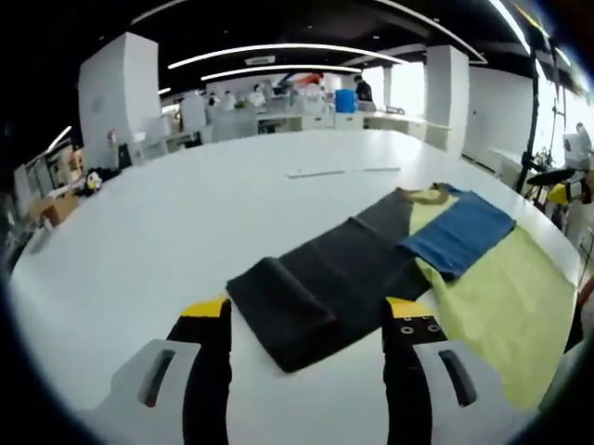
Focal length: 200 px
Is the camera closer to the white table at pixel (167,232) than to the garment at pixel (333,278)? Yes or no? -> no
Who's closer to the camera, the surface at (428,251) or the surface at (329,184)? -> Pretty sure it's the surface at (428,251).
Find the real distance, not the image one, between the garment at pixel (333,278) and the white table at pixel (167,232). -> Around 0.260 meters, point to point.
